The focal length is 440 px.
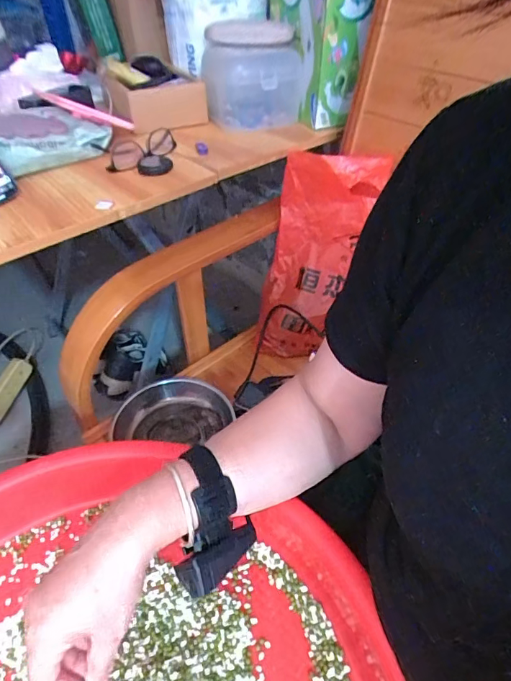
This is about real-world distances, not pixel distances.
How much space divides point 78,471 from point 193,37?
754mm

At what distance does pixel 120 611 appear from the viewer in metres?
0.303

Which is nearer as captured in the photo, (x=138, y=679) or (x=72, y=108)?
(x=138, y=679)

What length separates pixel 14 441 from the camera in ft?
3.659

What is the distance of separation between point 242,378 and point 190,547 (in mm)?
467

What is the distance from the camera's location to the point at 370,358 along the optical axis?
1.047 feet

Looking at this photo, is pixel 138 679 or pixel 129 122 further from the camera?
pixel 129 122

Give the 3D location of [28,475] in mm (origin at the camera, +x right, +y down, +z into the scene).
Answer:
(-235, 140, 451)

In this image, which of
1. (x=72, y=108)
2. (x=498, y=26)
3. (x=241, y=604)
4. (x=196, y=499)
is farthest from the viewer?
(x=72, y=108)

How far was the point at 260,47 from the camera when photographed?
0.752 meters

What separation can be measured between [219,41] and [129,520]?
79.6 cm

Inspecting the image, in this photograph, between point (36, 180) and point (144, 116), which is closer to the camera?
point (36, 180)

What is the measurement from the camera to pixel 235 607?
39.2 centimetres

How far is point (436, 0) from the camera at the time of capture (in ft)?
1.961

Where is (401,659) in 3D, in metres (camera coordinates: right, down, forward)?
(0.097, 0.212, 0.290)

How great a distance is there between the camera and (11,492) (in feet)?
1.470

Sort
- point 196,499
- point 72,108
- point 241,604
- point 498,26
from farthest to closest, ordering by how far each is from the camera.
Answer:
point 72,108 > point 498,26 > point 241,604 > point 196,499

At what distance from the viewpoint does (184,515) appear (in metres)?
0.334

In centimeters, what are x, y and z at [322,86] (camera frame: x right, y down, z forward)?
(11.5, -43.3, 74.2)

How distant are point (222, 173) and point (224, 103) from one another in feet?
0.668

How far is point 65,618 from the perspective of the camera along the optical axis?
292mm

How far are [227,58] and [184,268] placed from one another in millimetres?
397

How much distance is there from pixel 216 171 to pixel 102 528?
522 millimetres
